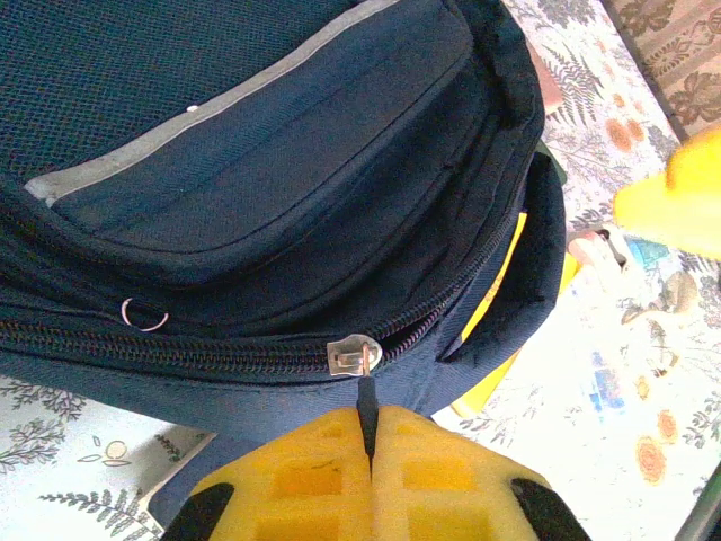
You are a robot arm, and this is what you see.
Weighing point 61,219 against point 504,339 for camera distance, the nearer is point 61,219.
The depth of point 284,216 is 15.2 centimetres.
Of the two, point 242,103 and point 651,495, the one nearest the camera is point 242,103.
